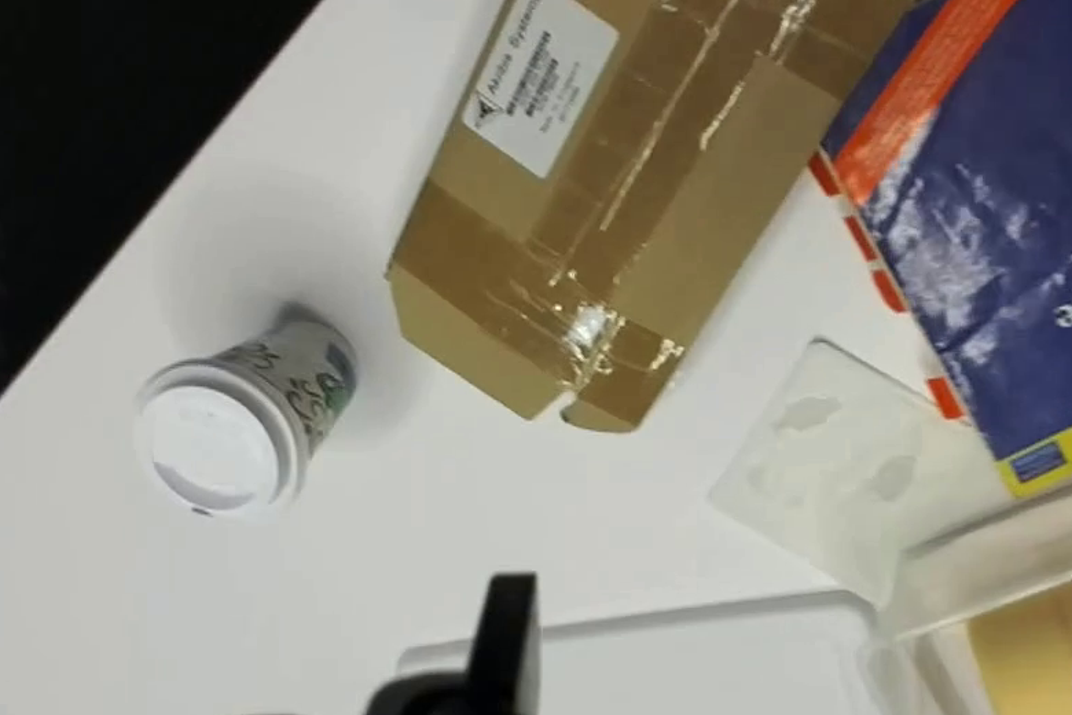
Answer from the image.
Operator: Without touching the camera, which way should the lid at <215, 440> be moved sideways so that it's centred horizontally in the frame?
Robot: right
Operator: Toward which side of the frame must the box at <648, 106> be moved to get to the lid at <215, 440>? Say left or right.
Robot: left
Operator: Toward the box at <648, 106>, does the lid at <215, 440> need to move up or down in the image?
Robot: up
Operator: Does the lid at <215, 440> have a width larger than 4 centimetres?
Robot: yep
